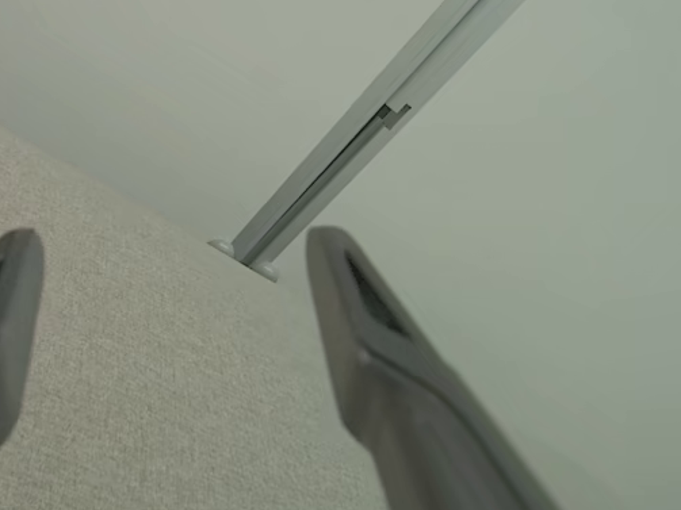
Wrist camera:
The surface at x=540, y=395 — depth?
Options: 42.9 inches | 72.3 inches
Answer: 42.9 inches
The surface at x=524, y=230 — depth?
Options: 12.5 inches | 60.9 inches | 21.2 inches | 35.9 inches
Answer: 35.9 inches
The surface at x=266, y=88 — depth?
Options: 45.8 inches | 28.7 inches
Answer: 28.7 inches
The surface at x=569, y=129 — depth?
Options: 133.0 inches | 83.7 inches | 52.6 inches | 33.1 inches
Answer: 33.1 inches
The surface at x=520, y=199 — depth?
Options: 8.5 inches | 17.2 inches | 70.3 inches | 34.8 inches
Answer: 34.8 inches
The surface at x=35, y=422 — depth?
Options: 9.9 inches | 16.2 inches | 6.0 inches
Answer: 9.9 inches
